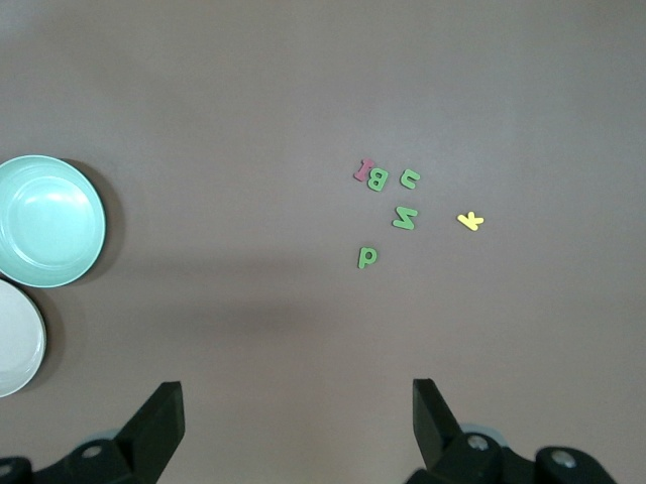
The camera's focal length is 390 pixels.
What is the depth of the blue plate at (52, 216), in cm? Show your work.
True size ≈ 19.2 cm
Edge pixels: (52, 158), (52, 286)
Apparent size = 286 - 158 = 128 px
Distance = focal length * true size / apparent size = 390 * 19.2 / 128 = 58.5 cm
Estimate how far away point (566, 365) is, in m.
0.595
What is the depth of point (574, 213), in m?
0.572
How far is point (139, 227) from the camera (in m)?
0.598
